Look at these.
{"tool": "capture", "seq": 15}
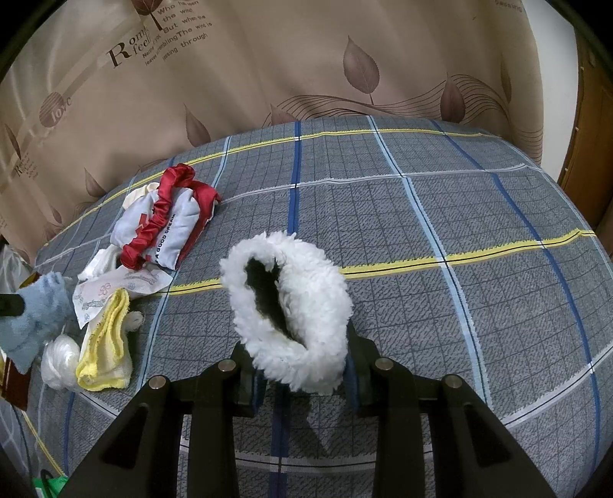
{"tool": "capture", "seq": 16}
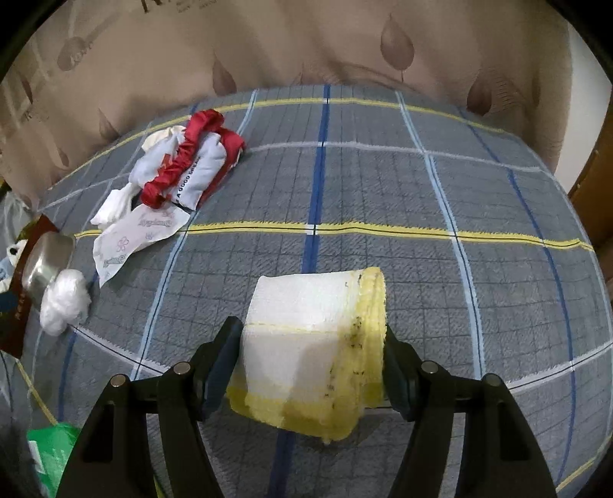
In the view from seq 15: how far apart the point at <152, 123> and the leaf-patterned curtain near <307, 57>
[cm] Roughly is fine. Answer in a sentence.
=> The point at <152, 123> and the leaf-patterned curtain near <307, 57> sit about 26 centimeters from each other.
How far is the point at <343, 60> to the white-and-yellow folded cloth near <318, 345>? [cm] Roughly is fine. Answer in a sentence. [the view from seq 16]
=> The point at <343, 60> and the white-and-yellow folded cloth near <318, 345> are 36 centimeters apart.
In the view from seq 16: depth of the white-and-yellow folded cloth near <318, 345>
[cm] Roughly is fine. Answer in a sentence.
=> The depth of the white-and-yellow folded cloth near <318, 345> is 9 centimeters.
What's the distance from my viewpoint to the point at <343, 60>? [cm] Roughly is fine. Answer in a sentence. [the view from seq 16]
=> The estimated depth of the point at <343, 60> from the camera is 24 centimeters.
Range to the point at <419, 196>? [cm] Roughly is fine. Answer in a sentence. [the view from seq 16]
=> Seen from the camera, the point at <419, 196> lies at a depth of 17 centimeters.
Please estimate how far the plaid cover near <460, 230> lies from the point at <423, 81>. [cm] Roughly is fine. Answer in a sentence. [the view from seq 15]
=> The distance separating the plaid cover near <460, 230> and the point at <423, 81> is roughly 27 centimeters.
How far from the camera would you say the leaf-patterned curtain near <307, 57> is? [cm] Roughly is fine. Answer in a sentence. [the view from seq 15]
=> Relative to the camera, the leaf-patterned curtain near <307, 57> sits at a depth of 23 centimeters.
